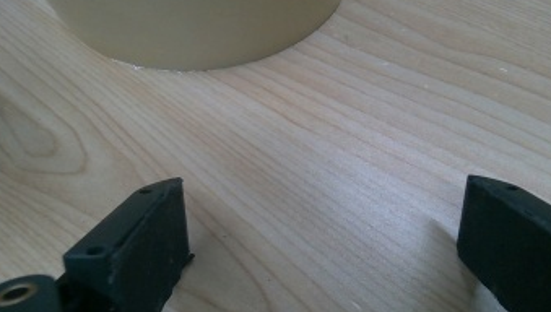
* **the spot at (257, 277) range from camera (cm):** 10
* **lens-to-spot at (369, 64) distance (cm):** 14
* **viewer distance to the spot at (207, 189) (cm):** 11
